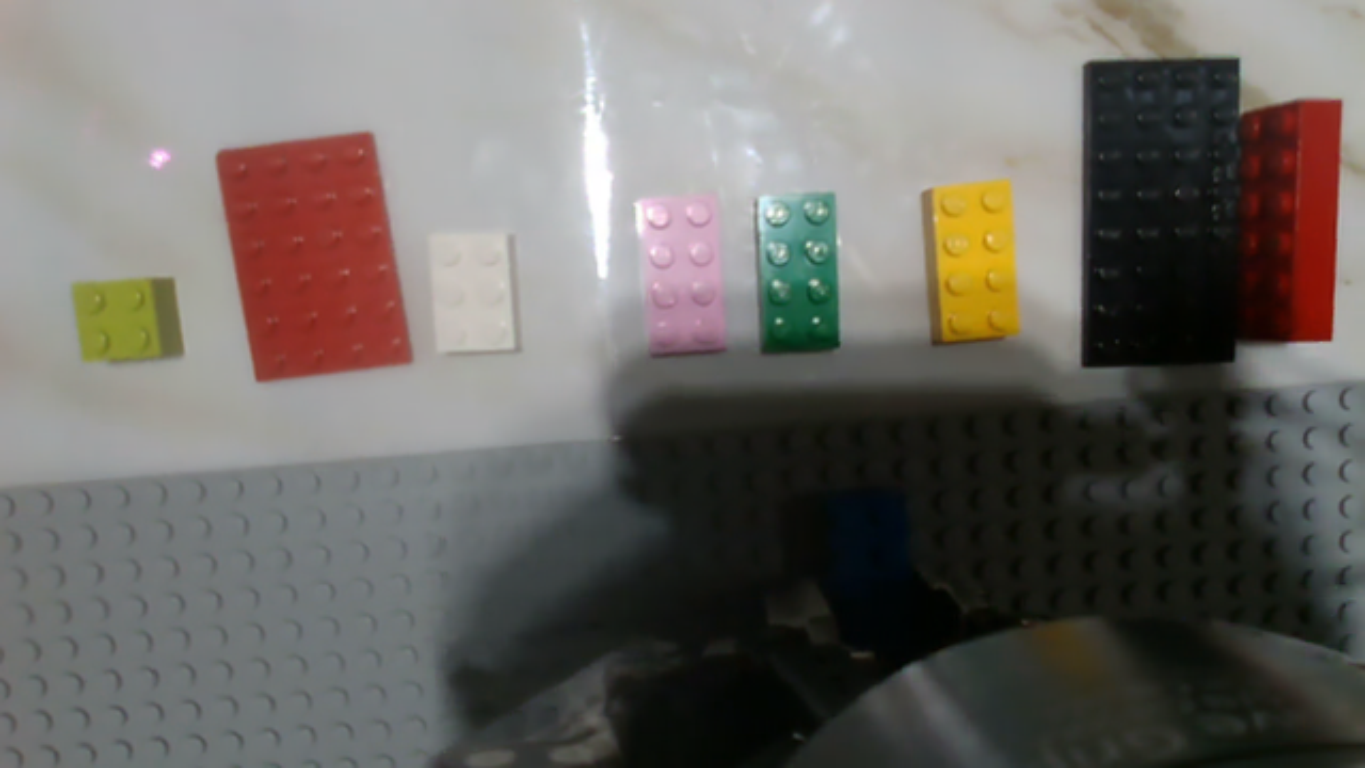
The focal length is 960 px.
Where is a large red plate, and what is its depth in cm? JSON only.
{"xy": [314, 254], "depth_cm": 19.7}
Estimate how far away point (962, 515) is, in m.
0.209
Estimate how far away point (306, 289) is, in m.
0.198
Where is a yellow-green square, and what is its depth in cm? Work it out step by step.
Location: (124, 321)
Edge pixels: (125, 281), (130, 362)
Apparent size = √((130 − 125)² + (362 − 281)²) = 81 px
Actual size ≈ 1.6 cm
Depth = focal length × actual size ÷ apparent size = 960 × 1.6 ÷ 81 = 19.0 cm
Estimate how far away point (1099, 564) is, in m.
0.209
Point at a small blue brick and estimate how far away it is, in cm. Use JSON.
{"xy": [869, 542], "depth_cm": 20.6}
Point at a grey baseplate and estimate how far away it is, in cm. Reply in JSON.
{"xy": [254, 619], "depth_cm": 20.6}
